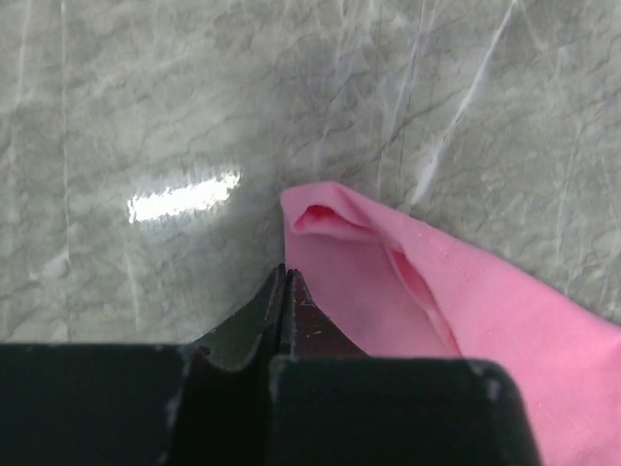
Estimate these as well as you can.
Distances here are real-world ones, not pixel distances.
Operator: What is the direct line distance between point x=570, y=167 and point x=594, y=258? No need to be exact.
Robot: roughly 4 centimeters
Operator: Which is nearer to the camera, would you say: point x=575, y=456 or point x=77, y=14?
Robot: point x=77, y=14
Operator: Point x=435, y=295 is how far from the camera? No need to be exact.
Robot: roughly 16 centimeters
